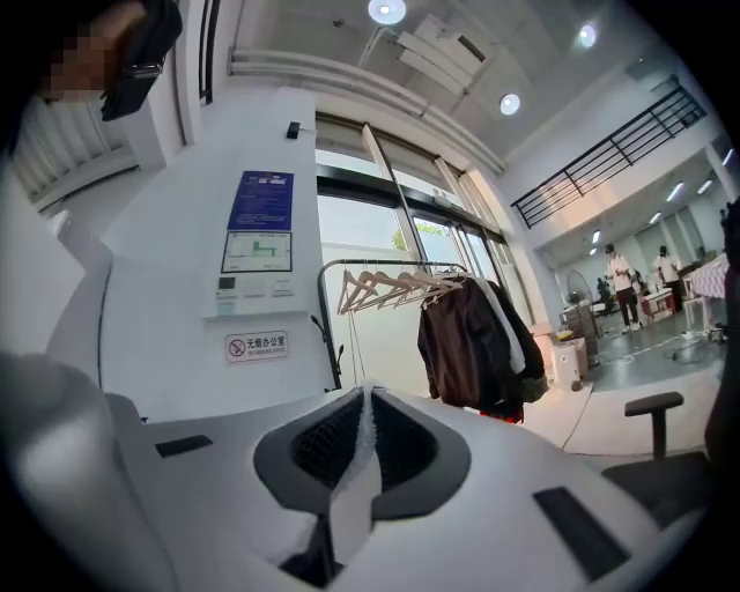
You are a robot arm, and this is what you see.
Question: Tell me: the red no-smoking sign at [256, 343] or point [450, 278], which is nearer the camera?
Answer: That would be the red no-smoking sign at [256, 343].

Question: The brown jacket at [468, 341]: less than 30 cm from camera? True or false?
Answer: False

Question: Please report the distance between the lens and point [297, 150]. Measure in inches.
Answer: Around 37.1 in.

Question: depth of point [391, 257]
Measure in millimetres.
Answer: 1492 mm or so.

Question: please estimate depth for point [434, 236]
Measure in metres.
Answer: Approximately 1.835 m.

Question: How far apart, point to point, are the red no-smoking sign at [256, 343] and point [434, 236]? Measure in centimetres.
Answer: About 192.1 cm.

